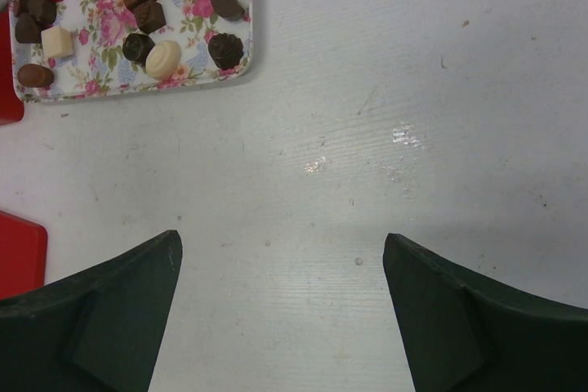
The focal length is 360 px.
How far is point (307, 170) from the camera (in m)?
0.29
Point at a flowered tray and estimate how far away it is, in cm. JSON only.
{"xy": [95, 73], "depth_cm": 36.0}
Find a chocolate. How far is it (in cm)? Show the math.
Pixel: (225, 46)
Endpoints: (225, 33), (225, 69)
Apparent span = 69 - 33 = 36 px
Actual span: about 2.8 cm
Depth = focal length * actual span / apparent span = 360 * 2.8 / 36 = 28.0 cm
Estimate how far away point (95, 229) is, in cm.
38.0
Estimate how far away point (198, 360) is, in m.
0.34
